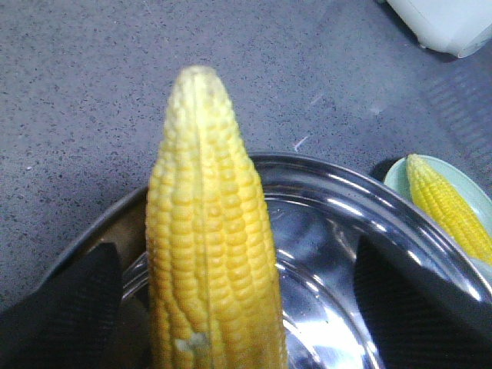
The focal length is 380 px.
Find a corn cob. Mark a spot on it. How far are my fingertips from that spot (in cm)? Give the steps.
Where the fingertips would meet: at (238, 263), depth ≈ 12.0 cm
Corn cob: at (214, 288), depth ≈ 11.0 cm
Ahead = object depth - fingertip depth = 11.0 - 12.0 = -1.0 cm
Right of the fingertips ≈ -0.7 cm
Down from the fingertips ≈ 0.5 cm
Straight-line distance = √(ahead² + right² + down²) = √((-1.0)² + (-0.7)² + 0.5²) = 1.3 cm
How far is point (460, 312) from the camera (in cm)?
7.6
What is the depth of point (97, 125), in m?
0.296
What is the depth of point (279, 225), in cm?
20.1
